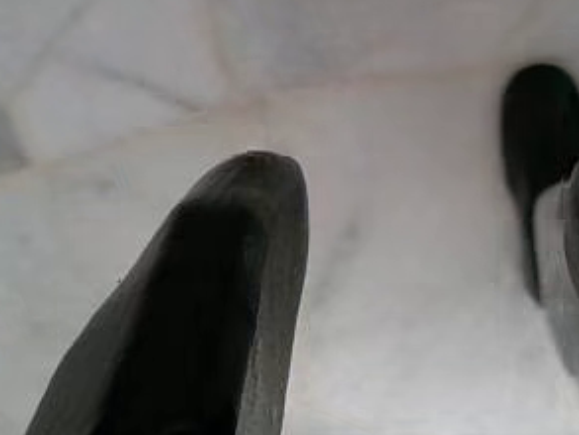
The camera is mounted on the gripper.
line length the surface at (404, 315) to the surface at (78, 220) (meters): 0.308
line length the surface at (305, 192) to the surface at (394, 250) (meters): 0.589
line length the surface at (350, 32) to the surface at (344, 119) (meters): 0.075
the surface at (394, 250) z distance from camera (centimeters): 68.6
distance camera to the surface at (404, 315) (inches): 27.2
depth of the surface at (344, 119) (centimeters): 68.4
